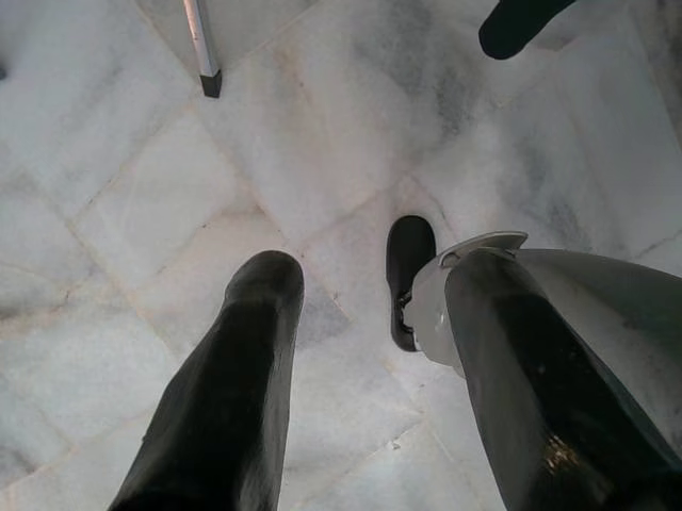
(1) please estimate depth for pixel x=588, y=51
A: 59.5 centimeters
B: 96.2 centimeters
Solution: A: 59.5 centimeters
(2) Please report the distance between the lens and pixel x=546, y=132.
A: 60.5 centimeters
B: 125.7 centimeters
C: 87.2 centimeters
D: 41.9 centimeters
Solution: A: 60.5 centimeters
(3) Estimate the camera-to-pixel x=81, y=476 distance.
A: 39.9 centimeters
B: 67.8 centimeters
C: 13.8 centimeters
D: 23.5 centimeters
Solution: B: 67.8 centimeters
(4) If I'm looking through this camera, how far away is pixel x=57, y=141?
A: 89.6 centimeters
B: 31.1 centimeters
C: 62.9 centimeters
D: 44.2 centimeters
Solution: C: 62.9 centimeters
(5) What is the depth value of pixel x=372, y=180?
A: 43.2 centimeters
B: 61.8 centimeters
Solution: B: 61.8 centimeters
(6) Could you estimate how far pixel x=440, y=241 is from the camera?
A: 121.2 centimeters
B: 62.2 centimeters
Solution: B: 62.2 centimeters
